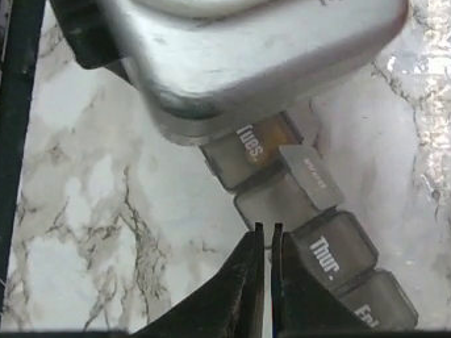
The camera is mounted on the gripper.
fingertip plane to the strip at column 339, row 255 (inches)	1.2
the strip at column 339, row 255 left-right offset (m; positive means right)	0.026
